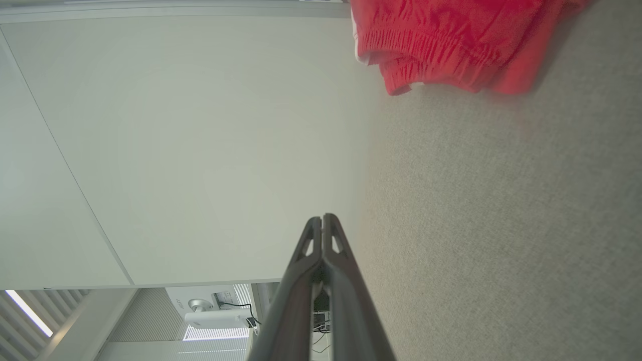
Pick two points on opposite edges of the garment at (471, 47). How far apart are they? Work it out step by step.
True size ≈ 12.0 cm
Endpoints: (356, 47), (545, 47)
Size in the image = 545 - 356 = 189 px
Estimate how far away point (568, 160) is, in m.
0.118
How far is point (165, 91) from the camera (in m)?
0.677
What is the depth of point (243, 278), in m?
1.065
